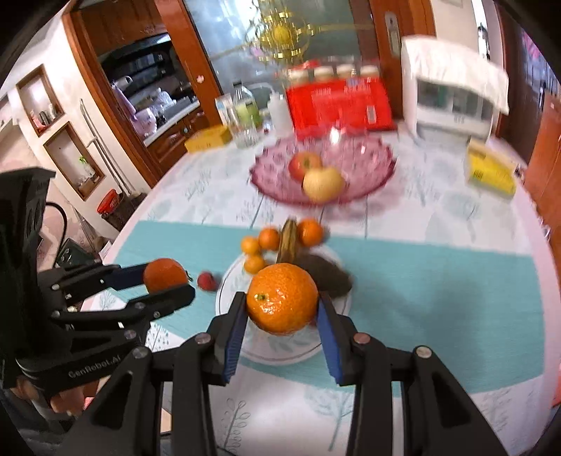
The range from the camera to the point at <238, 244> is 15.1 in.
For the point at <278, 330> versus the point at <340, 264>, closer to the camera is the point at <278, 330>.
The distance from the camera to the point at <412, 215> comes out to 12.8 in.
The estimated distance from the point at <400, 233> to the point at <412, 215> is 2.0 in.
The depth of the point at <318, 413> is 7.6 in.
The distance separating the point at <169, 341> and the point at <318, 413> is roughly 10.0 in.
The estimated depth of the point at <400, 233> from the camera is 12.3 in.
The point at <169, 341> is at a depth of 11.6 in.
